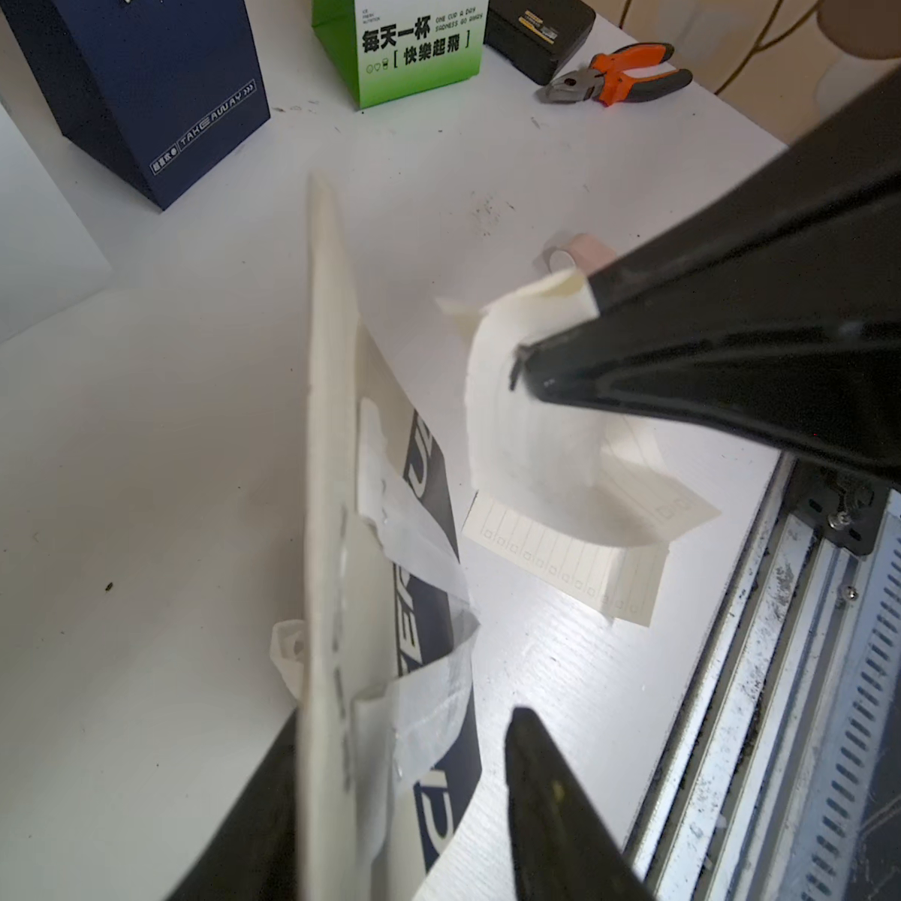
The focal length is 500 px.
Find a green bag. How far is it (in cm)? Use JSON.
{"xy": [405, 48], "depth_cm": 40.1}
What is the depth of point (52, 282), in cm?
32.2
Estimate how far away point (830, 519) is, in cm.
37.3
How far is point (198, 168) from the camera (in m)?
0.374
